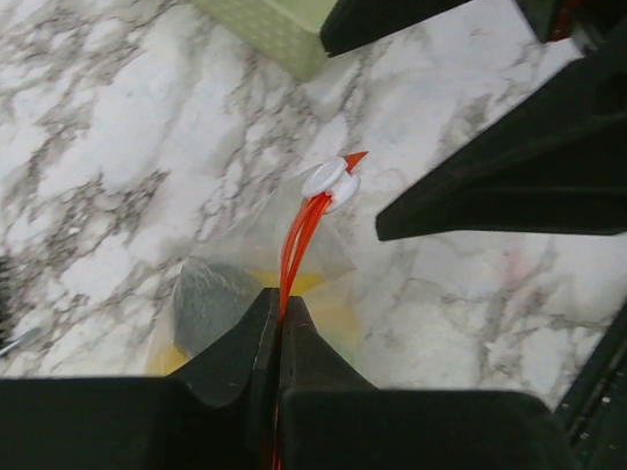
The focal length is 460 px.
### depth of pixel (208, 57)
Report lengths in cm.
42.0 cm

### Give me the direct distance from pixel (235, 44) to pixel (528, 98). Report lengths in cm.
36.5 cm

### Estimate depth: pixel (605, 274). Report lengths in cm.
40.9 cm

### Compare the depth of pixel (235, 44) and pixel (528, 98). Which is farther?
pixel (235, 44)

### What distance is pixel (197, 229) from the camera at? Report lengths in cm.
38.0 cm

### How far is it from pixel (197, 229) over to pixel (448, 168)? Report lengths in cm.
28.3 cm

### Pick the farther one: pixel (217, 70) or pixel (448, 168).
pixel (217, 70)

